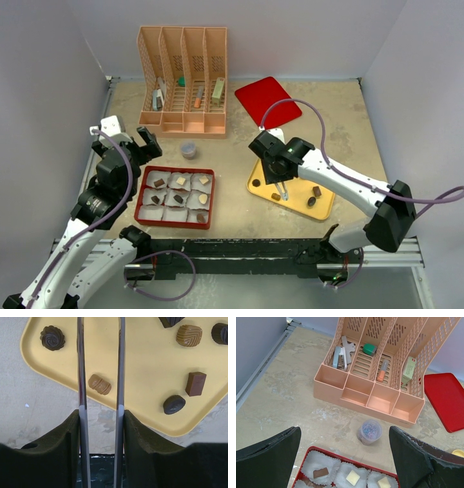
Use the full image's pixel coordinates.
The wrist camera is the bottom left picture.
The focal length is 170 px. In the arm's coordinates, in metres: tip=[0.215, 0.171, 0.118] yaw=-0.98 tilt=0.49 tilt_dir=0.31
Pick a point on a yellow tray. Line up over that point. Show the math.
Yellow tray: pixel (139, 364)
Where the gripper would land: (92, 376)
Offset right in the picture: about 0.069 m
Offset up in the picture: about 0.013 m
Picture right, in the arm's axes = (cos(yaw), sin(yaw)) = (cos(-0.98), sin(-0.98)) = (0.557, -0.830)
Picture up, in the arm's axes = (-sin(yaw), cos(yaw)) = (0.830, 0.557)
Move = offset right * picture right + offset up * picture up = 0.069 * (0.557, -0.830) + 0.013 * (0.830, 0.557) = (0.049, -0.050) m
New position = tip + move = (0.215, 0.171) + (0.049, -0.050) = (0.264, 0.121) m
Length of the move = sqrt(0.049^2 + (-0.050)^2) = 0.070 m
Lined up before the move (within 0.02 m)? 0.070 >= 0.02, so no
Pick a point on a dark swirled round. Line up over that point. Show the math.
Dark swirled round: pixel (52, 338)
Where the gripper would land: (92, 376)
Offset right in the picture: about -0.046 m
Offset up in the picture: about 0.054 m
Picture right, in the arm's axes = (cos(yaw), sin(yaw)) = (cos(-0.98), sin(-0.98)) = (0.557, -0.830)
Picture up, in the arm's axes = (-sin(yaw), cos(yaw)) = (0.830, 0.557)
Move = offset right * picture right + offset up * picture up = -0.046 * (0.557, -0.830) + 0.054 * (0.830, 0.557) = (0.019, 0.068) m
New position = tip + move = (0.215, 0.171) + (0.019, 0.068) = (0.234, 0.239) m
Length of the move = sqrt(0.019^2 + 0.068^2) = 0.071 m
Lined up before the move (within 0.02 m)? 0.071 >= 0.02, so no
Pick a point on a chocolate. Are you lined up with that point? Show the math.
Chocolate: pixel (189, 335)
Where the gripper would land: (92, 376)
Offset right in the picture: about 0.126 m
Offset up in the picture: about 0.054 m
Picture right, in the arm's axes = (cos(yaw), sin(yaw)) = (cos(-0.98), sin(-0.98)) = (0.557, -0.830)
Picture up, in the arm's axes = (-sin(yaw), cos(yaw)) = (0.830, 0.557)
Move = offset right * picture right + offset up * picture up = 0.126 * (0.557, -0.830) + 0.054 * (0.830, 0.557) = (0.115, -0.075) m
New position = tip + move = (0.215, 0.171) + (0.115, -0.075) = (0.330, 0.096) m
Length of the move = sqrt(0.115^2 + (-0.075)^2) = 0.137 m
Lined up (within 0.02 m)? 0.137 >= 0.02, so no
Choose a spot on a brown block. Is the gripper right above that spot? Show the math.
Brown block: pixel (195, 383)
Where the gripper would land: (92, 376)
Offset right in the picture: about 0.154 m
Offset up in the picture: about -0.014 m
Picture right, in the arm's axes = (cos(yaw), sin(yaw)) = (cos(-0.98), sin(-0.98)) = (0.557, -0.830)
Picture up, in the arm's axes = (-sin(yaw), cos(yaw)) = (0.830, 0.557)
Move = offset right * picture right + offset up * picture up = 0.154 * (0.557, -0.830) + (-0.014) * (0.830, 0.557) = (0.074, -0.136) m
New position = tip + move = (0.215, 0.171) + (0.074, -0.136) = (0.289, 0.035) m
Length of the move = sqrt(0.074^2 + (-0.136)^2) = 0.155 m
Lined up (within 0.02 m)? 0.155 >= 0.02, so no
